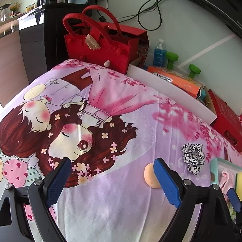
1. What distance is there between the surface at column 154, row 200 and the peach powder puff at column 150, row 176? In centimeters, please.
Approx. 4.8 cm.
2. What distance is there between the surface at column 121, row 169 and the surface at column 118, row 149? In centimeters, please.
Approx. 3.9 cm.
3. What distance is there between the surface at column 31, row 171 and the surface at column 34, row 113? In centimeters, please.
Approx. 12.4 cm.
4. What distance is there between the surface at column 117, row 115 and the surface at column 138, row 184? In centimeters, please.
Approx. 15.4 cm.
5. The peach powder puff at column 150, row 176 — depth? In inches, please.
Approx. 6.9 in.
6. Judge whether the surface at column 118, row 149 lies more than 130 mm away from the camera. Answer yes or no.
Yes.
